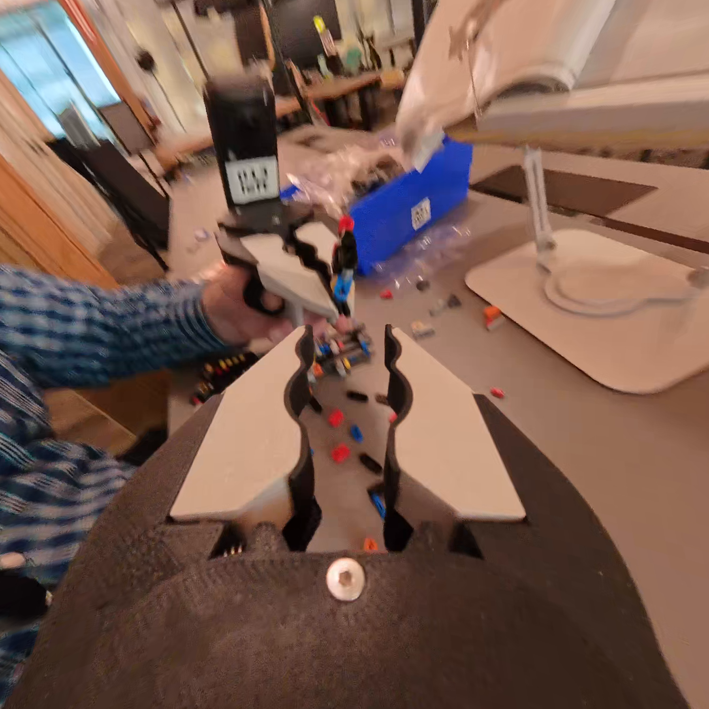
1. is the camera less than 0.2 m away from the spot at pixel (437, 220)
Nope.
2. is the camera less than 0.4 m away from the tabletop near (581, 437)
Yep.
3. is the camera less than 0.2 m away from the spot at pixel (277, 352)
Yep.
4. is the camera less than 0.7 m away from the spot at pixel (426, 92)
Yep.
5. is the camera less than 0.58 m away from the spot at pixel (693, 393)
Yep.
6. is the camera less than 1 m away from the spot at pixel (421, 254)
Yep.
